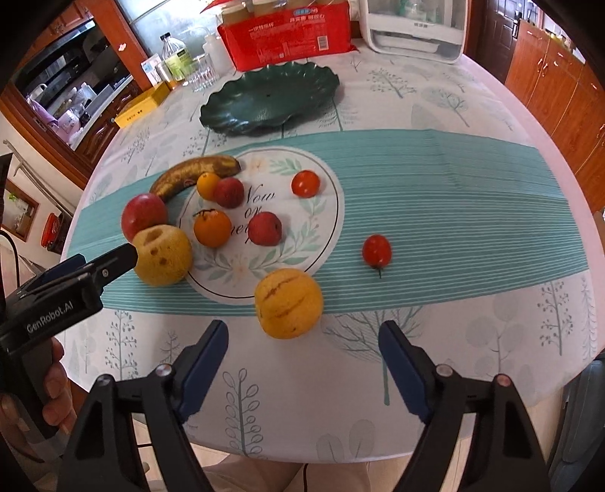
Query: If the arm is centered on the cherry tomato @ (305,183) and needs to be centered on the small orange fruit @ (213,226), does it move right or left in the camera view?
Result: Left.
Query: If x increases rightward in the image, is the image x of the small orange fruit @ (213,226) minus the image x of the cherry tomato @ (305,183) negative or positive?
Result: Negative.
